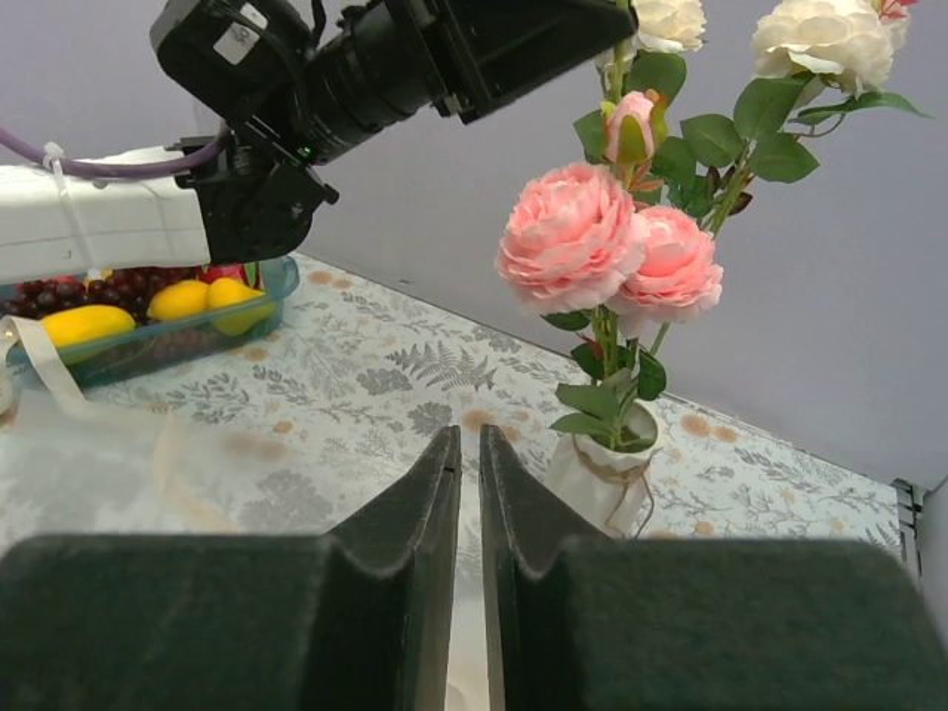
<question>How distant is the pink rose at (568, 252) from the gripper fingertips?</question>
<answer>12.2 cm.</answer>
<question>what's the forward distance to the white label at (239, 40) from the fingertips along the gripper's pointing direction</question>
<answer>22.6 cm.</answer>
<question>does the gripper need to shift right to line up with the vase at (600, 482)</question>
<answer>Yep.</answer>
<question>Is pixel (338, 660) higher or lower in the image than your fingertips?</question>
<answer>Lower.</answer>
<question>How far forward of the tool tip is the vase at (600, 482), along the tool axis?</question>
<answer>12.5 cm.</answer>
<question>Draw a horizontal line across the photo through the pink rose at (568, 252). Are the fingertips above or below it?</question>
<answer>Below.</answer>
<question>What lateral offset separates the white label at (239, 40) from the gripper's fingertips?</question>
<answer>Left: 11.7 cm.</answer>
